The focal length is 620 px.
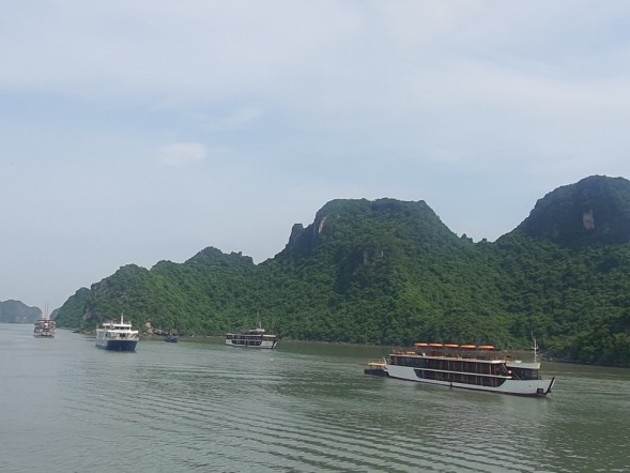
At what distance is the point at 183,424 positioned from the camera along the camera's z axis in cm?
3936

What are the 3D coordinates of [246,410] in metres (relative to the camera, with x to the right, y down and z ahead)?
(-4.99, 12.70, 45.27)

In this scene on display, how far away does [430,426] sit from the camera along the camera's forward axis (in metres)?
40.9

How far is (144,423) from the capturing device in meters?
39.4

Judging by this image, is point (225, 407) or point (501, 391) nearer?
point (225, 407)

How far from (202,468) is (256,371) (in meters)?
48.3

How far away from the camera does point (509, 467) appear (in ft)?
101

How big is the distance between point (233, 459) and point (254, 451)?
83.6 inches

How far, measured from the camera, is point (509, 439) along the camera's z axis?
123 feet

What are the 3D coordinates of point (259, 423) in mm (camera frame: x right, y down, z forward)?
(-3610, 12142, 40295)

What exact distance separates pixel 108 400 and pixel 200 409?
333 inches

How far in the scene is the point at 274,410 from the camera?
149ft

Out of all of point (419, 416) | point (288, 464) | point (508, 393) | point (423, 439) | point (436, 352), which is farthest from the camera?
point (436, 352)

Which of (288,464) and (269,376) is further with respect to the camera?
(269,376)

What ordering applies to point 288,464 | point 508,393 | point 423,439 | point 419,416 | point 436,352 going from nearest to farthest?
point 288,464 < point 423,439 < point 419,416 < point 508,393 < point 436,352

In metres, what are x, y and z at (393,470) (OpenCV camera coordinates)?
(3.69, 11.07, 29.31)

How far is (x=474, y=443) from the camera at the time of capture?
3566 centimetres

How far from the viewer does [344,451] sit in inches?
1299

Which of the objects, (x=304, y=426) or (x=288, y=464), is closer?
(x=288, y=464)

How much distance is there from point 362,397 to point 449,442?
19.4 metres

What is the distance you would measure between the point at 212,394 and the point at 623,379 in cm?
5504

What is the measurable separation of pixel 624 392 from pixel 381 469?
45769 millimetres

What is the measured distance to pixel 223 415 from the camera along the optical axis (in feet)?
140
